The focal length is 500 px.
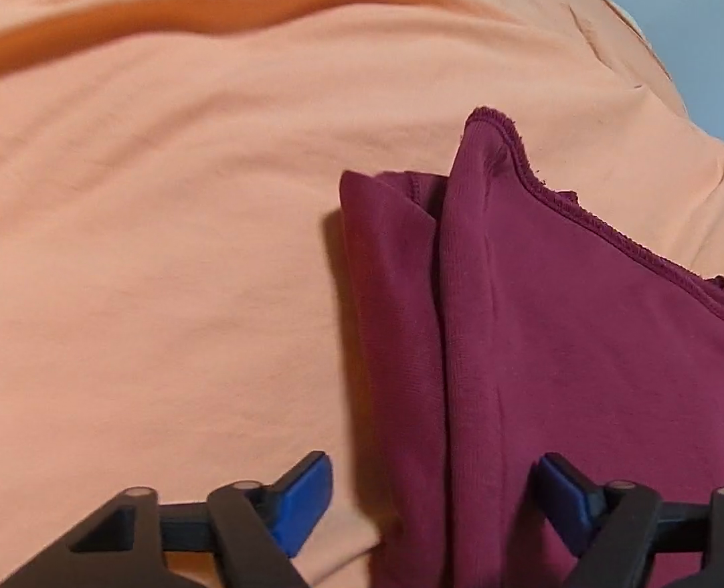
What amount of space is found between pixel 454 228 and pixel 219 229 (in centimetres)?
8.7

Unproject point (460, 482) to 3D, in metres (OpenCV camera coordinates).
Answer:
(0.024, 0.048, 0.119)

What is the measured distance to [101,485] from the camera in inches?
4.89

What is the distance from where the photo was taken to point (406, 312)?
14.3 centimetres

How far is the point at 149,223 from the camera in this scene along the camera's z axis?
0.576ft

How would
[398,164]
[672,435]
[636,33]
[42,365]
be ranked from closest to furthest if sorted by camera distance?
1. [42,365]
2. [672,435]
3. [398,164]
4. [636,33]

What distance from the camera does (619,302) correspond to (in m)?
0.210

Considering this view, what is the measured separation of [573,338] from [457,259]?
7.0 cm

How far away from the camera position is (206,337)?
0.161m

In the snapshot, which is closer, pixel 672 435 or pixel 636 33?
pixel 672 435

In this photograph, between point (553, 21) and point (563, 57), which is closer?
point (563, 57)

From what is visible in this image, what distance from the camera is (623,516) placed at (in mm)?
76

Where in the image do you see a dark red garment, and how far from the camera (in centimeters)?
(599, 361), 18.5 centimeters

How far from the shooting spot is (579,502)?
0.100m

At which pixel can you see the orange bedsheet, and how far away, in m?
[130, 213], 0.176 m

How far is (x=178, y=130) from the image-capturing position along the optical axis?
0.201 meters

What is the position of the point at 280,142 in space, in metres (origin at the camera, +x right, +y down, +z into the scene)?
(-0.037, -0.067, 0.213)

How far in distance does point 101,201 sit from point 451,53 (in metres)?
0.237

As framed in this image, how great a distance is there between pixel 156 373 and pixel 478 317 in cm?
10.2
